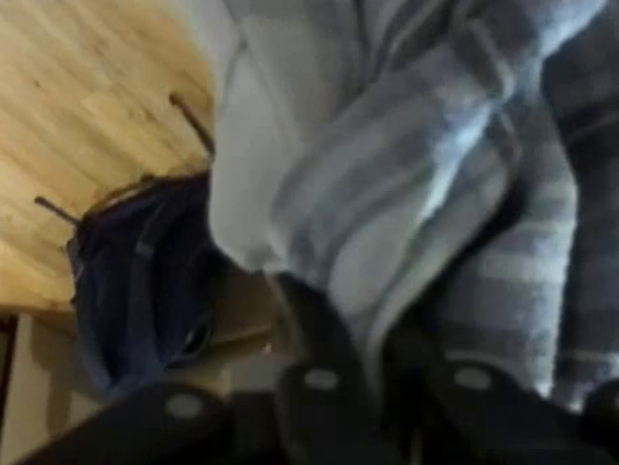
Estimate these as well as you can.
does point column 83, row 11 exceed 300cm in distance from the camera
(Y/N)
N
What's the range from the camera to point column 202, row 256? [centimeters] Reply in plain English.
Looking through the camera, point column 202, row 256 is about 198.1cm away.
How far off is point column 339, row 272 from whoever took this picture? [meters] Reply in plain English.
The camera sees point column 339, row 272 at a depth of 0.152m.
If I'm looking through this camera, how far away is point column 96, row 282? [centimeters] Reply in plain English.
Point column 96, row 282 appears at a camera distance of 200.0cm.
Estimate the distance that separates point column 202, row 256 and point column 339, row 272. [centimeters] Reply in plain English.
Point column 202, row 256 and point column 339, row 272 sit about 184.3cm from each other.
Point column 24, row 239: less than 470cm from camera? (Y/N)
Y
